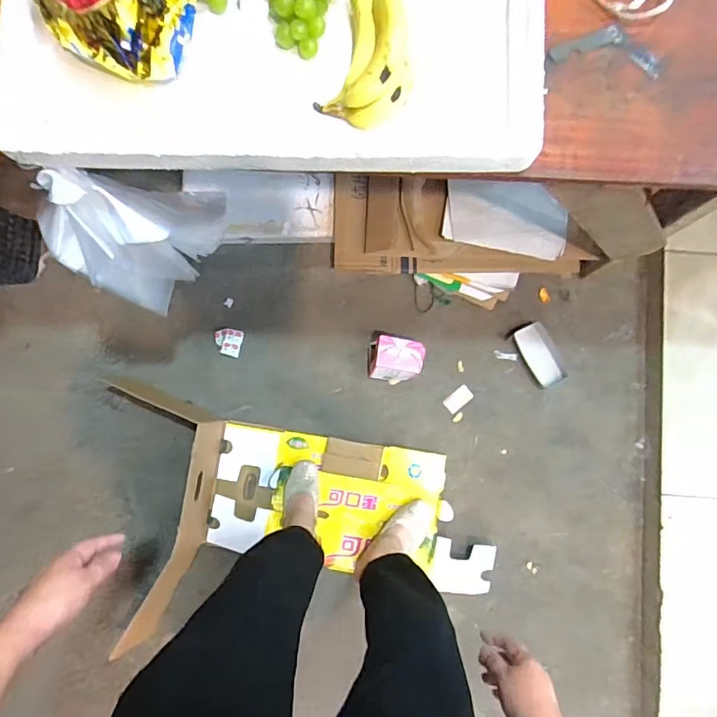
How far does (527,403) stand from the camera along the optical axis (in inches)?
50.33

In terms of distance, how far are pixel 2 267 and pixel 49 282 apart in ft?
0.36

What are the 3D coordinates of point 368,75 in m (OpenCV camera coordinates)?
(0.011, -0.294, 0.500)

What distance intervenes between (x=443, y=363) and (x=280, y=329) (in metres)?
0.45

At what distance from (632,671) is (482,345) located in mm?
892

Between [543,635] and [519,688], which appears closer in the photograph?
[519,688]

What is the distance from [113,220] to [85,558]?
43.6cm

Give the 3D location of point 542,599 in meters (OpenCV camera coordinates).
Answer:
(0.476, 0.624, 1.248)

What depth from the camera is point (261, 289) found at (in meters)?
1.31

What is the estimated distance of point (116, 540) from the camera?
56.5 cm

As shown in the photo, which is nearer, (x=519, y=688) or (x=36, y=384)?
(x=519, y=688)

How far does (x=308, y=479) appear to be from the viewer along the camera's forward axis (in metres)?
1.23

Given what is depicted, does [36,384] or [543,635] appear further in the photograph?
[36,384]

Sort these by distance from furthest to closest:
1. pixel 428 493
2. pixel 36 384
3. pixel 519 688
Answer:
pixel 36 384 > pixel 428 493 > pixel 519 688

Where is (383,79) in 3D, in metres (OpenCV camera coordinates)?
(0.026, -0.290, 0.501)

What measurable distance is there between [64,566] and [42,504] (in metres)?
1.12

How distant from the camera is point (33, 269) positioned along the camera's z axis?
4.487 feet

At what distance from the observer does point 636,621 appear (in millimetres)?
1209

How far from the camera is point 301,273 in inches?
51.81

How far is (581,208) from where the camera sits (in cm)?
86.2

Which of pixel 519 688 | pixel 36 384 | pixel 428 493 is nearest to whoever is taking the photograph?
pixel 519 688

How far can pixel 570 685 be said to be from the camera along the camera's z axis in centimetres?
120.2

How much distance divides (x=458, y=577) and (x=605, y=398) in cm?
60.7
